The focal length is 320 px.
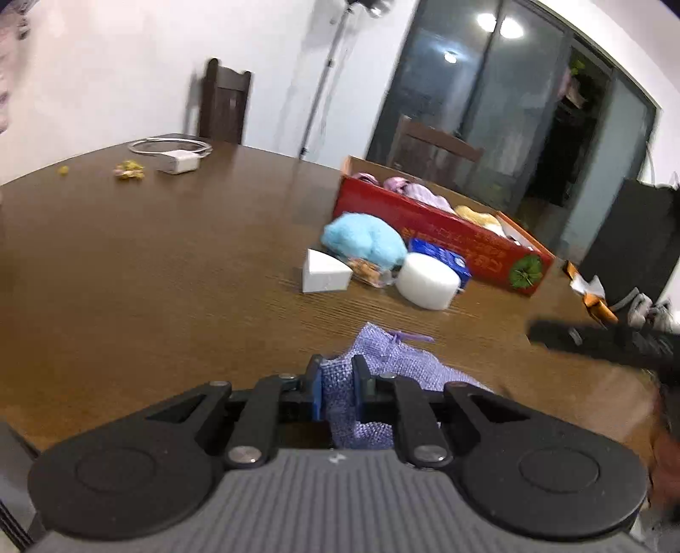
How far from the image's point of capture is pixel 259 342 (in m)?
0.20

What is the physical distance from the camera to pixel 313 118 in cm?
180.6

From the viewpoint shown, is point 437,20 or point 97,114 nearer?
point 97,114

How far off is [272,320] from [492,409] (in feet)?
0.54

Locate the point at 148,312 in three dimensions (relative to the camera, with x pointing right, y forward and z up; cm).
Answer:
(-12.6, 18.4, -1.8)

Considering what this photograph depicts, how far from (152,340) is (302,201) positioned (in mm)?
331

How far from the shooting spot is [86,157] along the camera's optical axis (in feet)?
1.35

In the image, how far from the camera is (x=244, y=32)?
0.84 meters

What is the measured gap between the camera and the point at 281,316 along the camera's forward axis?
8.82 inches

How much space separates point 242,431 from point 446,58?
7.734ft

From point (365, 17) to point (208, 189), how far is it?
189.1 cm

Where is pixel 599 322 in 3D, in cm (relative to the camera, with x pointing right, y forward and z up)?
(49.3, 45.0, -7.1)

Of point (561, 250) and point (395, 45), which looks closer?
point (395, 45)

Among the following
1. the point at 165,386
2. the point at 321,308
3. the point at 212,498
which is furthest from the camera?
the point at 321,308

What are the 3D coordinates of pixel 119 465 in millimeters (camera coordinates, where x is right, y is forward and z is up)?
(-46, 46, -38)

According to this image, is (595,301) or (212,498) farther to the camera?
(595,301)

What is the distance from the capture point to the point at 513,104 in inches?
69.15

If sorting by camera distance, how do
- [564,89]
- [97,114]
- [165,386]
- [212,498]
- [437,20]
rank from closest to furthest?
[212,498]
[165,386]
[97,114]
[437,20]
[564,89]

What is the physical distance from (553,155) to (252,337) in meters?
3.31

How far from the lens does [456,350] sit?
24.9cm

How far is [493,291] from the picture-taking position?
1.262 feet

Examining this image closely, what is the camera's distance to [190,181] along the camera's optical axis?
1.343ft

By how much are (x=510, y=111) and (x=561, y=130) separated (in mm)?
1003
